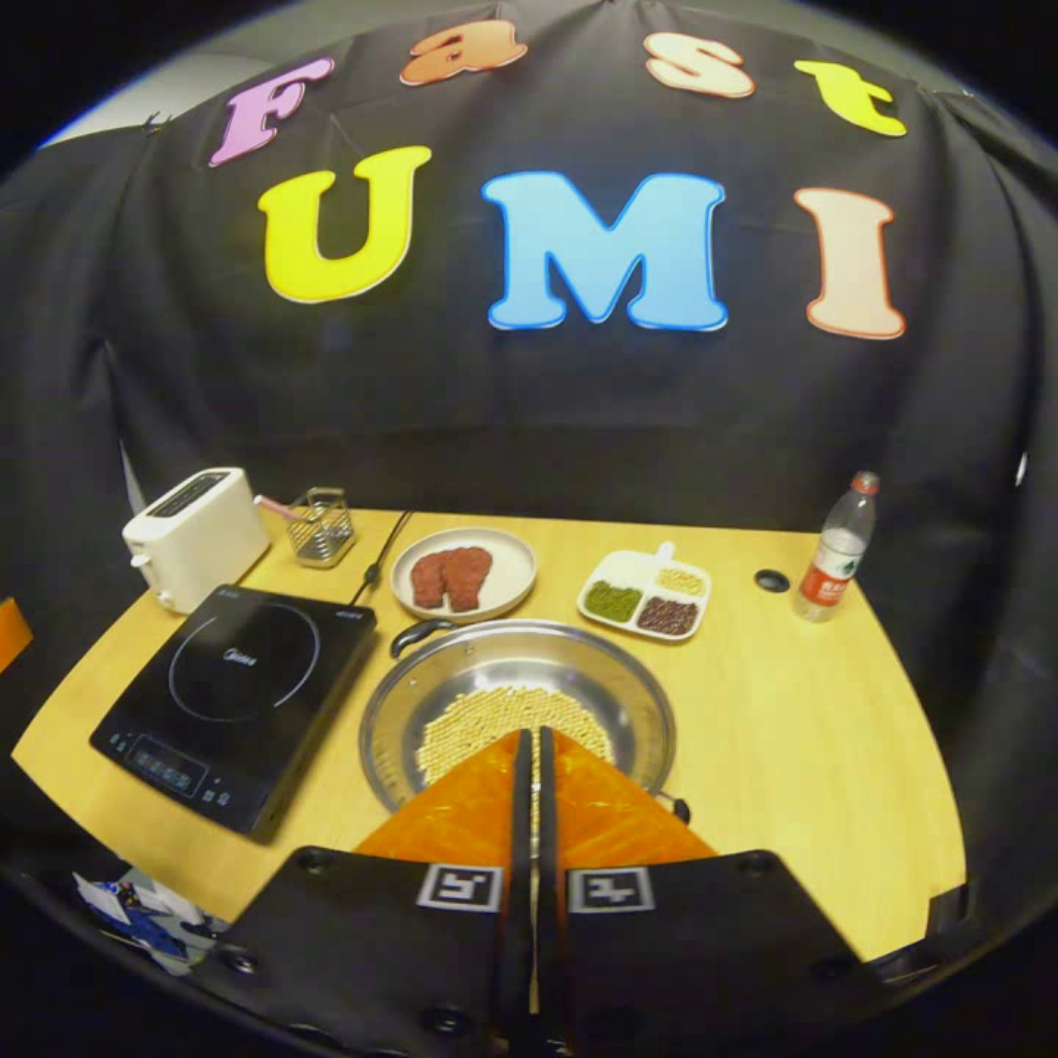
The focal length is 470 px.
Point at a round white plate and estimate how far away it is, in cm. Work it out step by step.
Pixel: (512, 570)
Endpoints: (390, 575), (535, 575)
Apparent span = 535 - 390 = 145 px
Actual span: about 21.0 cm
Distance from the camera = focal length * actual span / apparent span = 470 * 21.0 / 145 = 68.1 cm
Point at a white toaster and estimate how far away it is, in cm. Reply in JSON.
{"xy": [197, 541], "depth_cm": 55.5}
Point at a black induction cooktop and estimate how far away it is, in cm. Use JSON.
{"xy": [210, 725], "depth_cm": 35.0}
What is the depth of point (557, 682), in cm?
47.8
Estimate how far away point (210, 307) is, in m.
0.618
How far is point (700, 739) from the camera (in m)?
0.416
